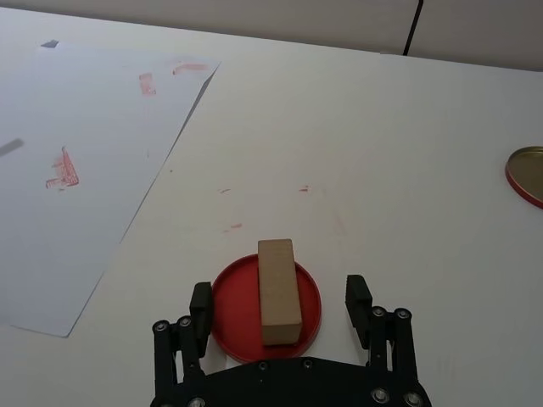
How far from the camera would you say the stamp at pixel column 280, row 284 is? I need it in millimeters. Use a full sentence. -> The stamp at pixel column 280, row 284 sits 163 mm from the camera.
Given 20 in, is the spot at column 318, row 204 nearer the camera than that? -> yep
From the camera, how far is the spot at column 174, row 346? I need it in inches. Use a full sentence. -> The estimated depth of the spot at column 174, row 346 from the camera is 5.7 in.
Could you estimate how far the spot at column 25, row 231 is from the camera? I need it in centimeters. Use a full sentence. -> The distance from the camera to the spot at column 25, row 231 is 23.0 cm.
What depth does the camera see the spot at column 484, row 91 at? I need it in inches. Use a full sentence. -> The spot at column 484, row 91 appears at a camera distance of 12.7 in.
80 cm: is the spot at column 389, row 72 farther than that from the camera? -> nope
